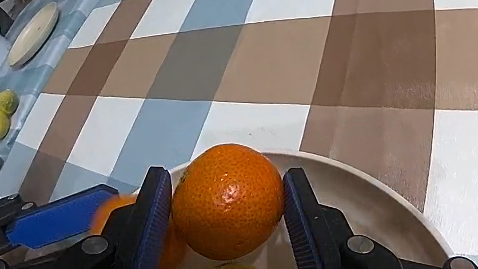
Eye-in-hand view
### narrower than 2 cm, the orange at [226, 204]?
no

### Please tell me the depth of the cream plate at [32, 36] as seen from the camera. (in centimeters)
76.6 cm

